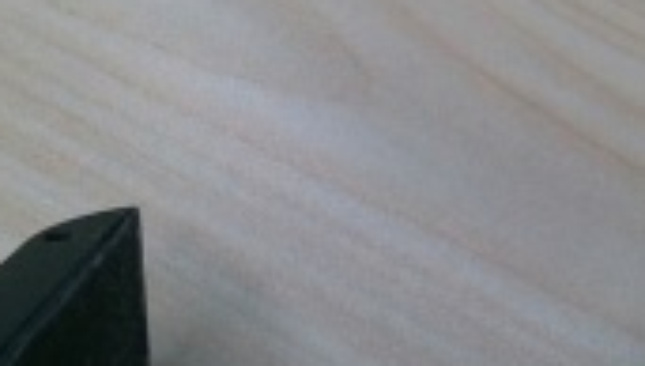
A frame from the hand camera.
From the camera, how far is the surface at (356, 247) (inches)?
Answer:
4.4 in
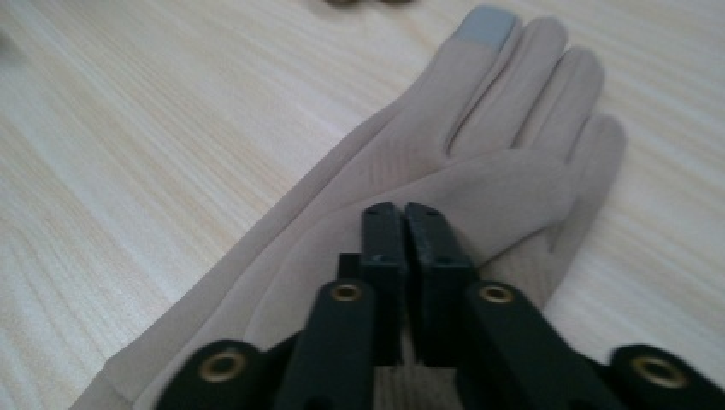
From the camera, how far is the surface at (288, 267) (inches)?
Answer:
3.9 in
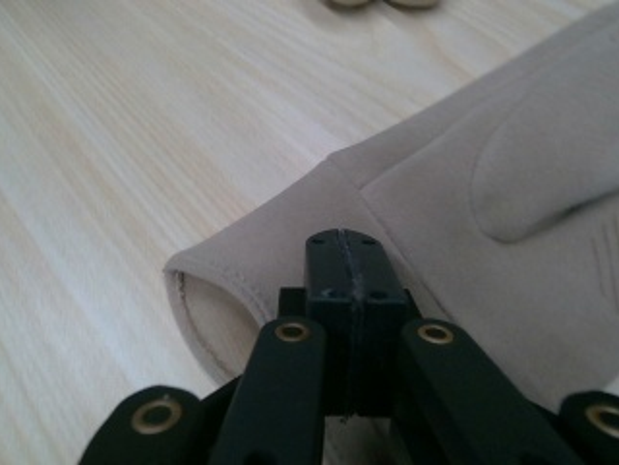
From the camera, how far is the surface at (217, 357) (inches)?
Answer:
3.6 in
